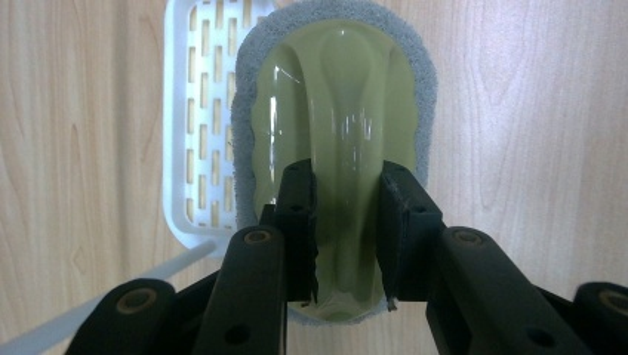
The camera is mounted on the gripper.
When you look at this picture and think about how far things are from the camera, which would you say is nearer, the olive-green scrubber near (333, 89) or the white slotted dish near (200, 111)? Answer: The olive-green scrubber
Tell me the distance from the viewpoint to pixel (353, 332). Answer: 20.9 centimeters
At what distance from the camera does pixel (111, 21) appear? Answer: 22.1 centimeters
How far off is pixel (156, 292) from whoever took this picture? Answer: 6.0 centimeters
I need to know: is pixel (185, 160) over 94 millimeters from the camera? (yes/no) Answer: Yes
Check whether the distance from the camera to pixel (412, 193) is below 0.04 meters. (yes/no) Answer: No
